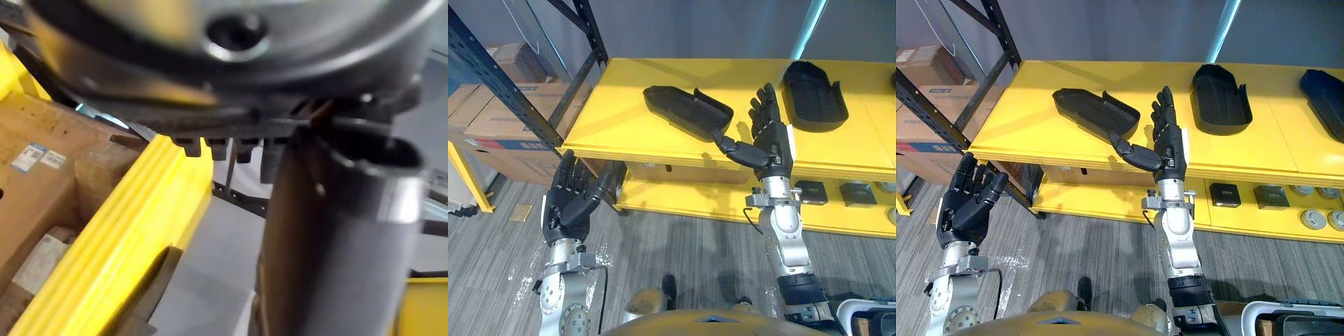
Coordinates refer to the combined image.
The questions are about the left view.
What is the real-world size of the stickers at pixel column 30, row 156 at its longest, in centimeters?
6.1 cm
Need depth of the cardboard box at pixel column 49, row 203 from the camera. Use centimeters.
40.5 cm
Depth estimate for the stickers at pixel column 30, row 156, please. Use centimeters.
43.2 cm
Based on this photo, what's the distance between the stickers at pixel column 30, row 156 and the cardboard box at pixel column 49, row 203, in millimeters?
117 mm
